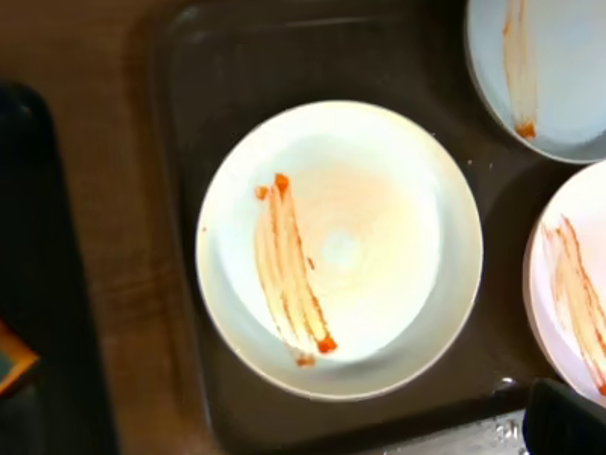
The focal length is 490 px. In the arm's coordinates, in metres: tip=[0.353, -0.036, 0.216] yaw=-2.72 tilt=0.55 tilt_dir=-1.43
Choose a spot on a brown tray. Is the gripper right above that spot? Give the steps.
Brown tray: at (257, 55)
Spot straight below the gripper: (226, 314)
Gap right in the picture ≈ 0.017 m
Gap up in the picture ≈ 0.169 m
Picture right, in the arm's axes = (cos(yaw), sin(yaw)) = (cos(-2.72), sin(-2.72)) = (-0.912, -0.409)
Picture up, in the arm's axes = (-sin(yaw), cos(yaw)) = (0.409, -0.912)
Move = gap right · picture right + gap up · picture up = 0.017 · (-0.912, -0.409) + 0.169 · (0.409, -0.912) = (0.054, -0.161) m
Target = tip + move = (0.353, -0.036) + (0.054, -0.161) = (0.407, -0.197) m
Distance to move = √(0.054² + (-0.161)²) = 0.170 m
Lined up (within 0.02 m)? 0.170 ≥ 0.02, so no
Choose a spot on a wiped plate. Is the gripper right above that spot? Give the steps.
Wiped plate: at (340, 248)
Spot straight below the gripper: (226, 314)
Gap right in the picture ≈ 0.075 m
Gap up in the picture ≈ 0.043 m
Picture right, in the arm's axes = (cos(yaw), sin(yaw)) = (cos(-2.72), sin(-2.72)) = (-0.912, -0.409)
Picture up, in the arm's axes = (-sin(yaw), cos(yaw)) = (0.409, -0.912)
Move = gap right · picture right + gap up · picture up = 0.075 · (-0.912, -0.409) + 0.043 · (0.409, -0.912) = (-0.051, -0.070) m
Target = tip + move = (0.353, -0.036) + (-0.051, -0.070) = (0.302, -0.106) m
Distance to move = √((-0.051)² + (-0.070)²) = 0.087 m
Lined up (within 0.02 m)? 0.087 ≥ 0.02, so no
